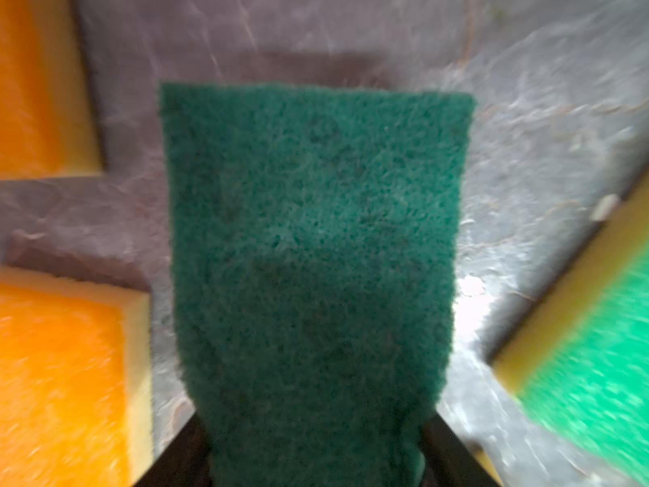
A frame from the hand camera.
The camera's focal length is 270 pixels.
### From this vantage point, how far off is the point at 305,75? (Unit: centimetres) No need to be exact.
9cm

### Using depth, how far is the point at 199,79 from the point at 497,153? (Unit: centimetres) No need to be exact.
10cm

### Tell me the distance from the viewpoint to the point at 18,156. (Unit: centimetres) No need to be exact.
8cm

